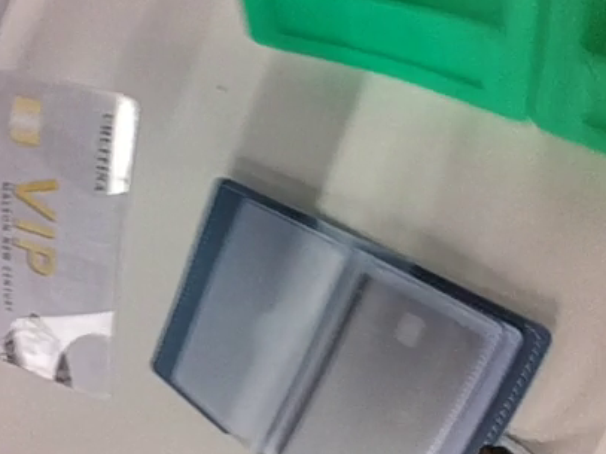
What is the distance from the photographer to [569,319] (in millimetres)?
158

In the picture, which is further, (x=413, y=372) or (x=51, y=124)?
(x=413, y=372)

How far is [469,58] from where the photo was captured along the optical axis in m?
0.148

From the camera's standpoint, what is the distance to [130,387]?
0.259 metres

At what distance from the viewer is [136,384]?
0.257m

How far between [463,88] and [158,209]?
0.172m

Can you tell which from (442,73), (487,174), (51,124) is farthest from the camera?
(487,174)

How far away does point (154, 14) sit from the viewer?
292 mm

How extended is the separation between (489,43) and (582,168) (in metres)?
0.059

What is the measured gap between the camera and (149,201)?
0.881 feet

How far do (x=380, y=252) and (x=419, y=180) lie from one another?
1.23 inches

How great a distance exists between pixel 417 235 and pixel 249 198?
3.02 inches

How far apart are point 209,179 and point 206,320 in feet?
0.229

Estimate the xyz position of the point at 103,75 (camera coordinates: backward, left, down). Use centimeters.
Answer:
(-31.0, 13.0, -10.1)

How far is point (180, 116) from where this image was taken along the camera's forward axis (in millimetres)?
265

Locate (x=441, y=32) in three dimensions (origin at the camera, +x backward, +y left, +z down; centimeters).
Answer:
(-14.9, -4.4, -6.1)

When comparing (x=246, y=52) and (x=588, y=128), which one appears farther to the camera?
(x=246, y=52)

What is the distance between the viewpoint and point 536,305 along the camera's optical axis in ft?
0.539

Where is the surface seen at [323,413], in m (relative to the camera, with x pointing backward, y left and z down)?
(-0.190, -0.009, 0.072)

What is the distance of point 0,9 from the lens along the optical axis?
42.8 cm

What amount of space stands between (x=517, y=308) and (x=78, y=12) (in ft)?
1.181

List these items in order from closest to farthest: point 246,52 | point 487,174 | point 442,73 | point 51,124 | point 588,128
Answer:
point 51,124
point 588,128
point 442,73
point 487,174
point 246,52
